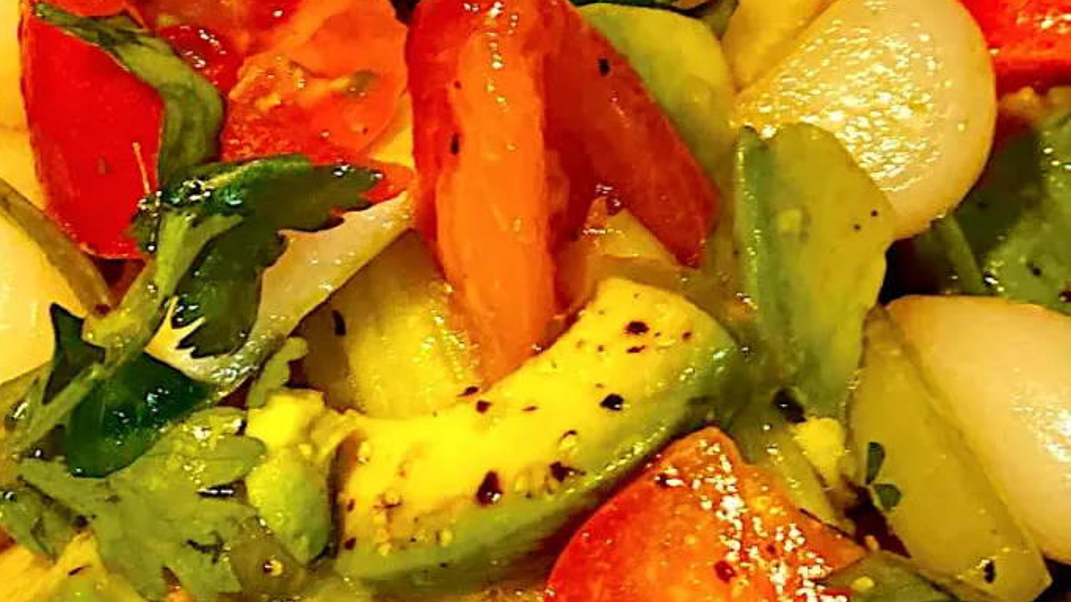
Next: overall length of the avocado slice at (x=527, y=444). Use mm. Use a full sentence.
Answer: From one end to the other, the avocado slice at (x=527, y=444) is roughly 33 mm.
In this picture, how far from the camera is the avocado slice at (x=527, y=444)? Use mm. Use a full sentence.
Answer: The camera sees the avocado slice at (x=527, y=444) at a depth of 198 mm.
